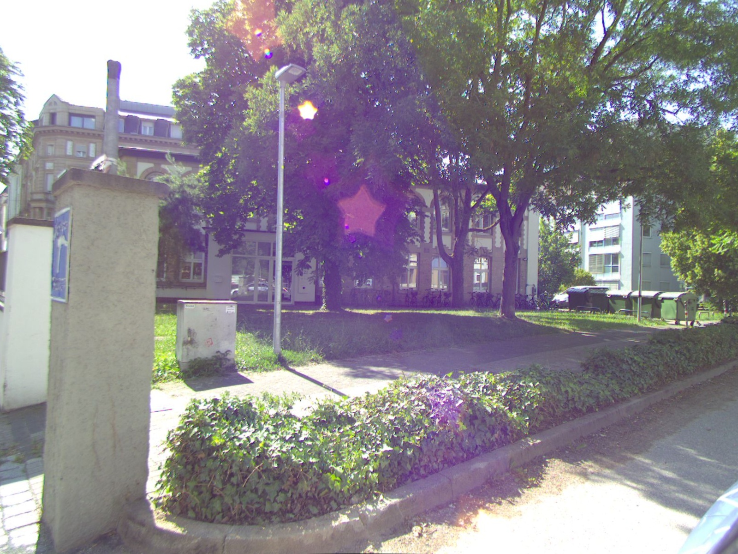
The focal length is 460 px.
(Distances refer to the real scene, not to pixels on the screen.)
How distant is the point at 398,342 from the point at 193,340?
4.14 metres

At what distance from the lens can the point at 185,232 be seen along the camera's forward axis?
1767 centimetres

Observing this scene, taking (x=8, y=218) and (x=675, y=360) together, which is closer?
(x=675, y=360)

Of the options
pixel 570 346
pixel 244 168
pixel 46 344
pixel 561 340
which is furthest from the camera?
pixel 244 168

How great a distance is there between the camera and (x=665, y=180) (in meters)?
9.02

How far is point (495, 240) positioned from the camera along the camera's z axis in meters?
29.7

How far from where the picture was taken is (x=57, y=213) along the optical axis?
38.5 metres

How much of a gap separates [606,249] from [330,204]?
50.0 metres

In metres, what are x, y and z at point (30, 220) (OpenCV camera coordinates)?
(-34.64, -5.51, 46.52)

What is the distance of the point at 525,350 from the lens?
9.27 meters

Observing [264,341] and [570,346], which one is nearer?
[264,341]

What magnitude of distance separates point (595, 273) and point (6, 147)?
186ft

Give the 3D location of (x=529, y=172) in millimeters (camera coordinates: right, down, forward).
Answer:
(4604, -2881, 13166)

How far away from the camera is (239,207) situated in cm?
1801

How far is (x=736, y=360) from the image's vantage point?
29.9ft

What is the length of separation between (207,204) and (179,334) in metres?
12.8

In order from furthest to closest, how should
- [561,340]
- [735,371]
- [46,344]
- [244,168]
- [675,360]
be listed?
[244,168] > [561,340] > [735,371] > [46,344] > [675,360]

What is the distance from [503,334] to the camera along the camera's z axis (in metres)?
11.7

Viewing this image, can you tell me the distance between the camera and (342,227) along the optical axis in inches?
518

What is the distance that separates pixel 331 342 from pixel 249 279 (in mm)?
18370

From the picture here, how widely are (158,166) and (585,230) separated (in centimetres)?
4992

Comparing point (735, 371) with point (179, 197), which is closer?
point (735, 371)

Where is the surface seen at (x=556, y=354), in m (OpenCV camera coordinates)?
(3.63, 1.45, 8.92)
